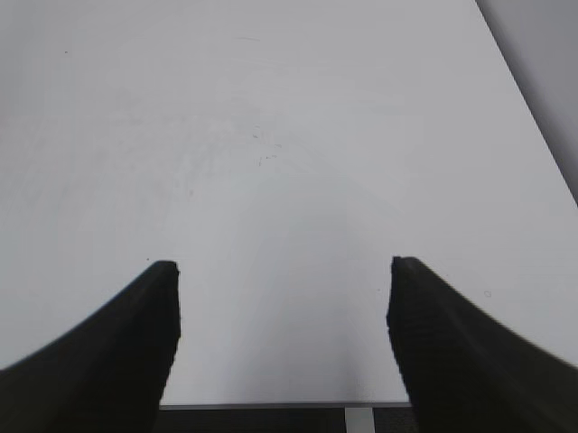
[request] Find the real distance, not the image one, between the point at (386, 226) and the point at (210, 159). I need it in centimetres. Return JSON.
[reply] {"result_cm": 19.0}
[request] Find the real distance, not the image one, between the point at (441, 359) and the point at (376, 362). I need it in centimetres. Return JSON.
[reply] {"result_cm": 27.4}
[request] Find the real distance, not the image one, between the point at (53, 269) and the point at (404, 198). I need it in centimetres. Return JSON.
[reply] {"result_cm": 32.4}
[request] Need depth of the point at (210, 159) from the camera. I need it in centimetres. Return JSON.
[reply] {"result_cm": 45.9}
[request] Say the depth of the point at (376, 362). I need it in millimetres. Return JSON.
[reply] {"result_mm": 344}
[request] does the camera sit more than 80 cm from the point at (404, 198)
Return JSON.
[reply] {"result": false}
